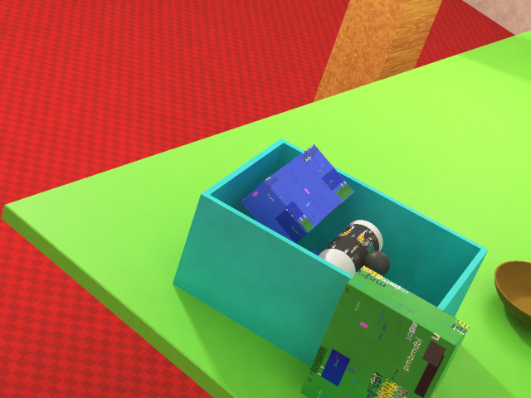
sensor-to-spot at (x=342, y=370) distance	148 cm
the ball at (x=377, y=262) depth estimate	160 cm
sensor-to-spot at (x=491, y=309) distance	185 cm
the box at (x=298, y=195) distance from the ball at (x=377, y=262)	15 cm
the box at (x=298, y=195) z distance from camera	161 cm
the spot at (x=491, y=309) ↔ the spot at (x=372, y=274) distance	47 cm
